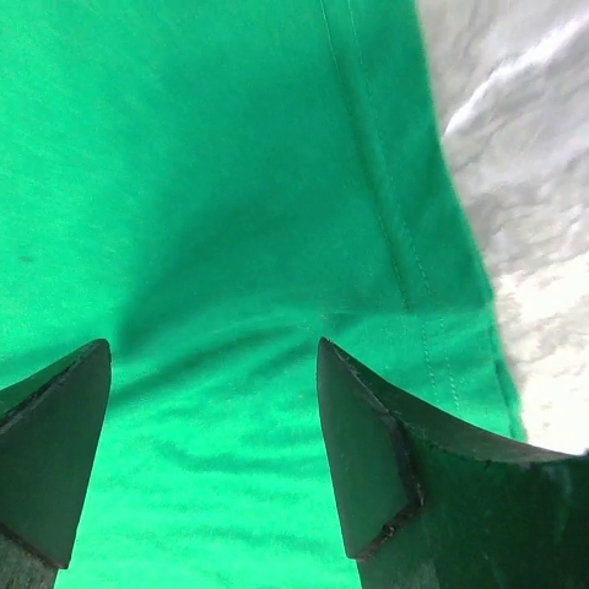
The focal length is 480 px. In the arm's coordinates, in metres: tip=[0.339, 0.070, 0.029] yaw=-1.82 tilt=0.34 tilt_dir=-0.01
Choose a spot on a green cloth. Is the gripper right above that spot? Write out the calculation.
Green cloth: at (203, 184)
Going straight down, the gripper lands at: (217, 317)
Gap right in the image ≈ -0.003 m
Gap up in the image ≈ 0.048 m
Image right, in the arm's axes = (cos(yaw), sin(yaw)) = (cos(-1.82), sin(-1.82)) = (-0.247, -0.969)
Image up, in the arm's axes = (-sin(yaw), cos(yaw)) = (0.969, -0.247)
Move = gap right × image right + gap up × image up = -0.003 × (-0.247, -0.969) + 0.048 × (0.969, -0.247) = (0.047, -0.009) m
Goal = tip + move = (0.339, 0.070) + (0.047, -0.009) = (0.386, 0.061) m
Length of the move = √(0.047² + (-0.009)²) = 0.048 m
Lined up (within 0.02 m)? 0.048 ≥ 0.02, so no
